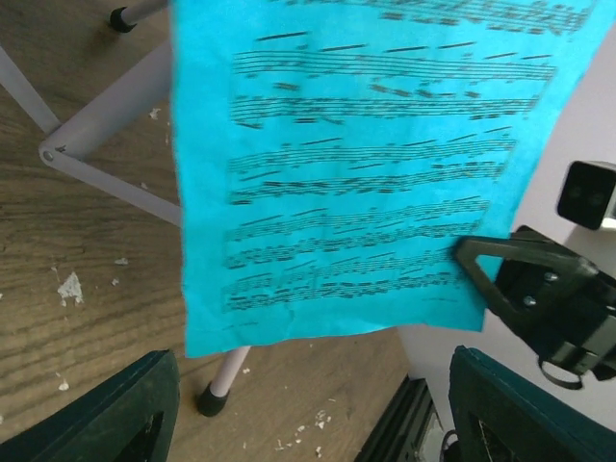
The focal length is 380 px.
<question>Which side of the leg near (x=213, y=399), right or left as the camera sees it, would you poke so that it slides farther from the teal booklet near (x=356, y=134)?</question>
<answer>right</answer>
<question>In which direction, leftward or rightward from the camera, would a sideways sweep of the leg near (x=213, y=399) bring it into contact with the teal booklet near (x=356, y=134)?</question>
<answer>rightward</answer>
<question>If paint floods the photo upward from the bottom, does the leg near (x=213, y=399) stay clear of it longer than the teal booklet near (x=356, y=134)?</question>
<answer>no</answer>
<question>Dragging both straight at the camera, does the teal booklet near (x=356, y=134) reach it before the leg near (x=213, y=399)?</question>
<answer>yes</answer>
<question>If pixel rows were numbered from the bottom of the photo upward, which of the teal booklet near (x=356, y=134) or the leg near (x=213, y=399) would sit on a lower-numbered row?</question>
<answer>the leg</answer>
